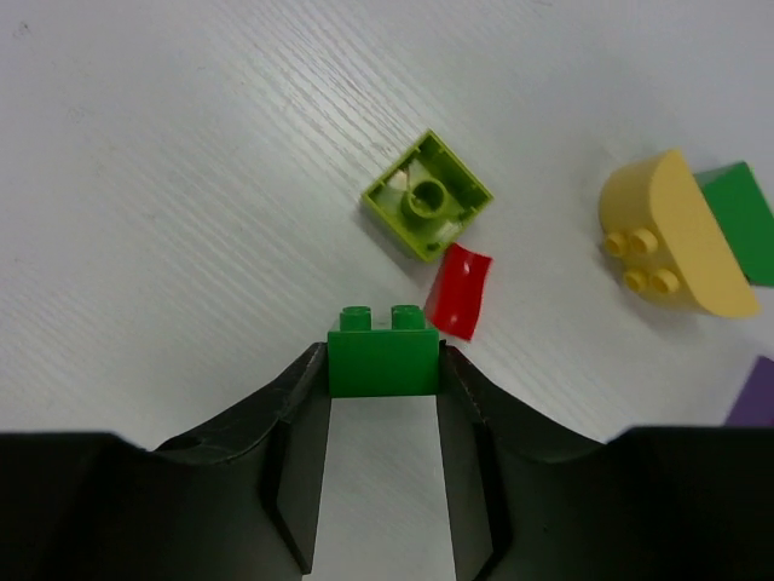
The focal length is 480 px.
**Question:** With the yellow lego at (x=659, y=226) in the right hand and the small red lego at (x=452, y=308) in the left, each pinched across its width, which hand has the smaller gap between its fingers, left arm or right arm?
[A] right arm [B] left arm
**Answer:** B

**Question:** With scissors working down from the picture's top, which of the green brick at (x=375, y=360) or the dark green lego at (x=732, y=193) do they reach first?
[A] the dark green lego [B] the green brick
**Answer:** A

**Question:** If the small red lego at (x=452, y=308) is struck on the side facing toward the dark green lego at (x=732, y=193), which way does it get knocked from the camera's view, right or left?
[A] right [B] left
**Answer:** B

**Question:** If the arm reached for the image centre instead of the yellow lego at (x=659, y=226), which way would it be off from the yellow lego at (x=659, y=226), left or right?
[A] right [B] left
**Answer:** B

**Question:** Which of the green brick at (x=375, y=360) or the dark green lego at (x=732, y=193) has the larger y coordinate if y increases upward in the image?
[A] the green brick [B] the dark green lego
**Answer:** B

**Question:** If the wrist camera were rolled a half turn about its viewing axis before the shot, which side of the green brick at (x=375, y=360) would the dark green lego at (x=732, y=193) appear on, right or left?
[A] left [B] right
**Answer:** A

